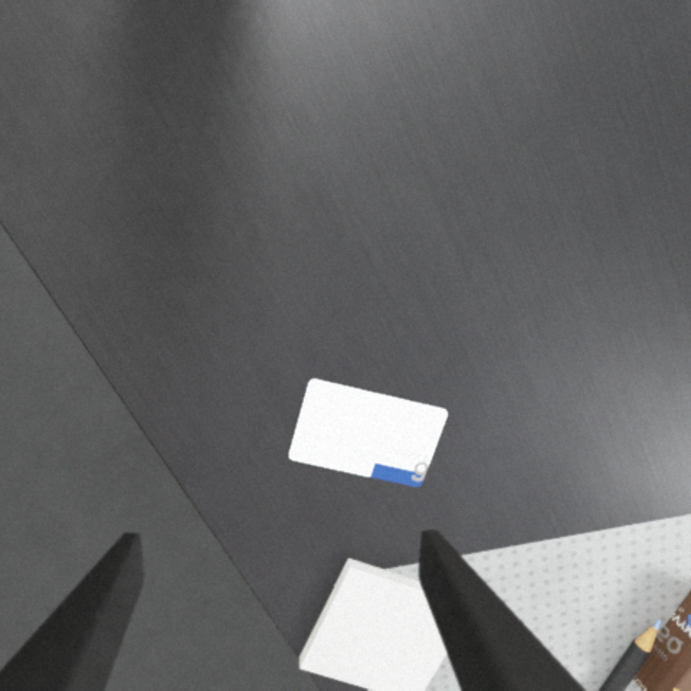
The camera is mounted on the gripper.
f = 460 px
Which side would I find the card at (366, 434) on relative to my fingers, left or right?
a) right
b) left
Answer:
a)
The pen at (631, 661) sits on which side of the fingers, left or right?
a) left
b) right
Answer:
b)
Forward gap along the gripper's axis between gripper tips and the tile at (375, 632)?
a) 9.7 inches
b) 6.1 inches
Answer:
b)
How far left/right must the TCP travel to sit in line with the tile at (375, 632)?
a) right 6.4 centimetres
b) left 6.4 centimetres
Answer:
a)
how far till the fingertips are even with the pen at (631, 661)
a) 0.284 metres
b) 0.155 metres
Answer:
b)
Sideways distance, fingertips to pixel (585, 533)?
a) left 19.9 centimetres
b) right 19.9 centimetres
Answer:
b)
